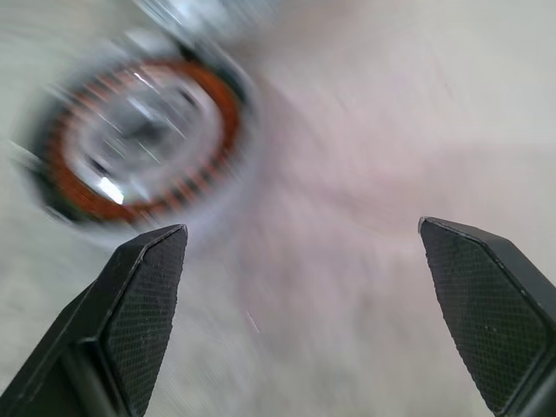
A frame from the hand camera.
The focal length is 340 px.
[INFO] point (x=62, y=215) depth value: 130 mm.
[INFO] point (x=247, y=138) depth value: 136 mm.
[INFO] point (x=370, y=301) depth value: 119 mm.
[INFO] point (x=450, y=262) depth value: 84 mm.
